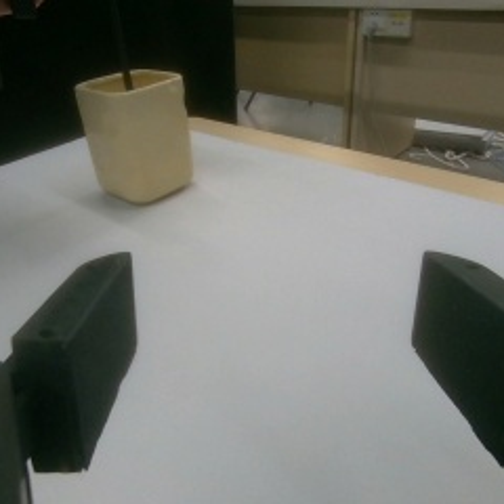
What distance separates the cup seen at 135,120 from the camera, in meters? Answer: About 0.395 m from the camera.
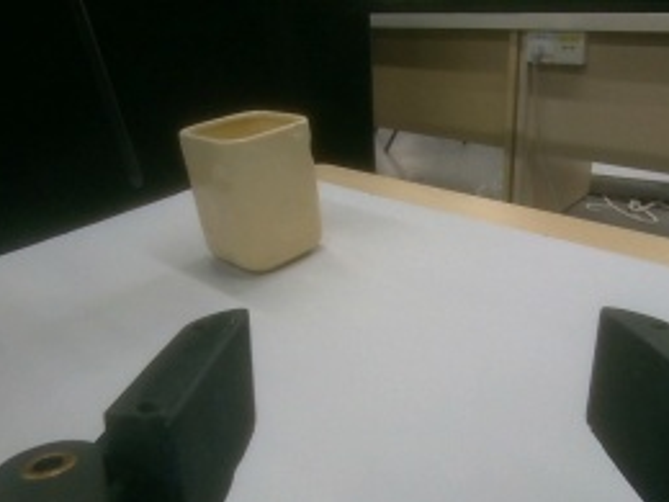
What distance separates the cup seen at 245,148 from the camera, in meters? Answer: About 0.393 m from the camera.
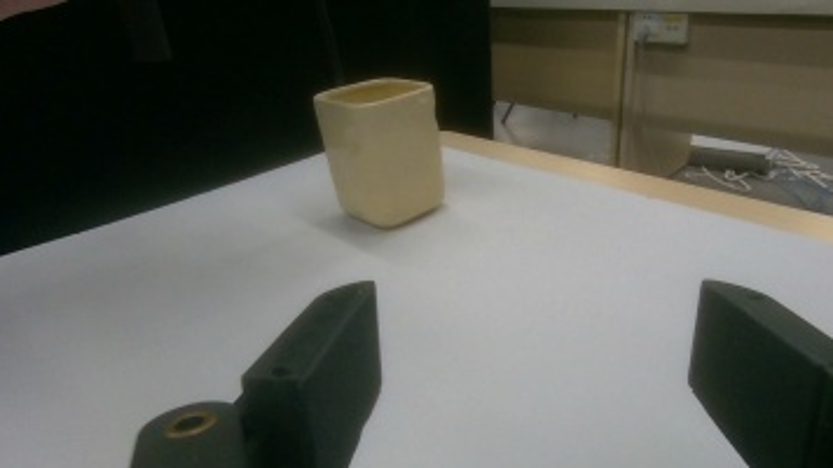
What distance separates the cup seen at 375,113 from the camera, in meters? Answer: About 0.387 m from the camera.
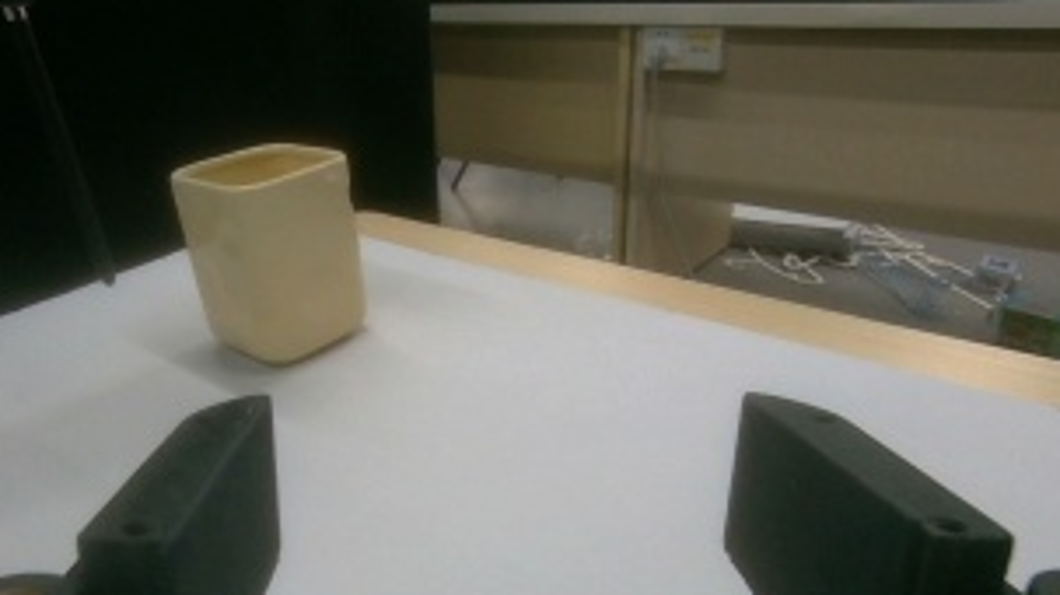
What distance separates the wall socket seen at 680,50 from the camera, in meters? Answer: About 1.483 m from the camera.
